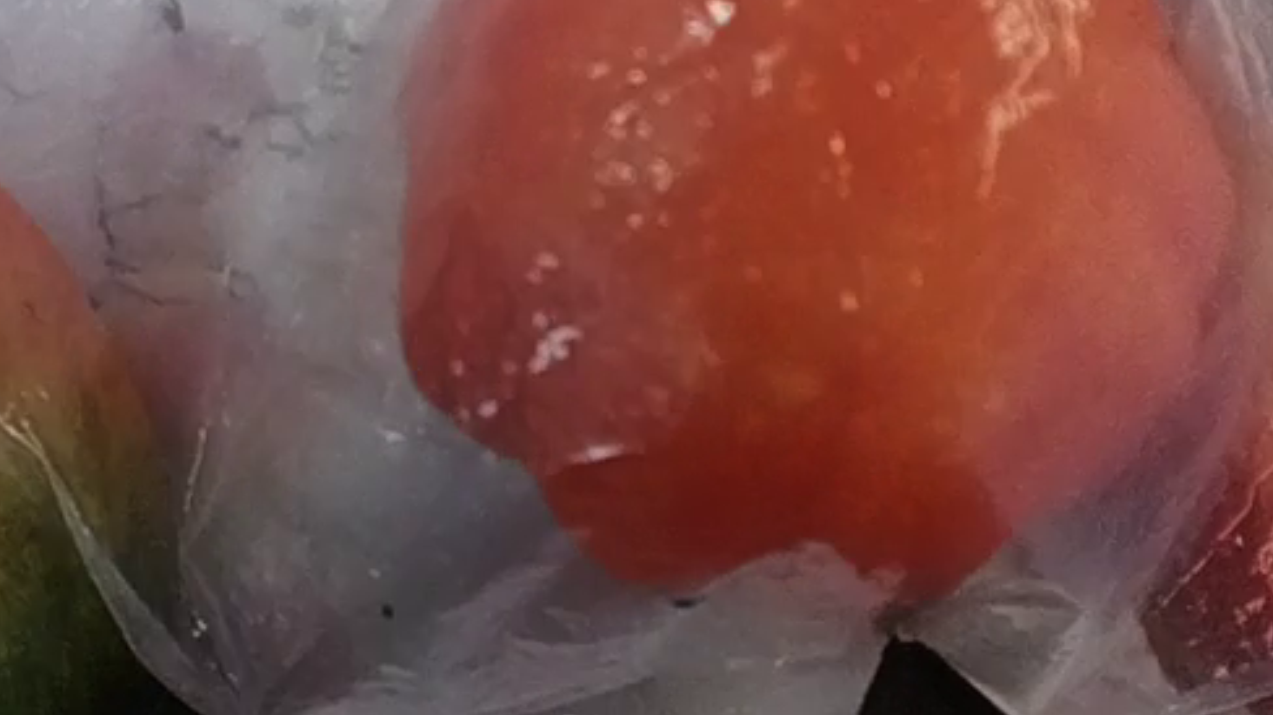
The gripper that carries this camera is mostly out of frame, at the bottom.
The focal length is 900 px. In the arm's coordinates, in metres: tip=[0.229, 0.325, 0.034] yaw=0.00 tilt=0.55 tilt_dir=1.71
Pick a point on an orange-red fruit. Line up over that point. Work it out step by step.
Orange-red fruit: pixel (1263, 593)
Where the gripper would land: (554, 644)
Gap right in the image ≈ 0.115 m
Gap up in the image ≈ -0.002 m
Image right, in the arm's axes = (cos(yaw), sin(yaw)) = (cos(0.00), sin(0.00)) = (1.000, 0.000)
Image up, in the arm's axes = (-sin(yaw), cos(yaw)) = (0.000, 1.000)
Move = gap right · image right + gap up · image up = 0.115 · (1.000, 0.000) + (-0.002) · (0.000, 1.000) = (0.115, -0.002) m
Target = tip + move = (0.229, 0.325) + (0.115, -0.002) = (0.344, 0.323) m
Distance to move = √(0.115² + (-0.002)²) = 0.115 m
Already lined up (within 0.02 m)? 0.115 ≥ 0.02, so no
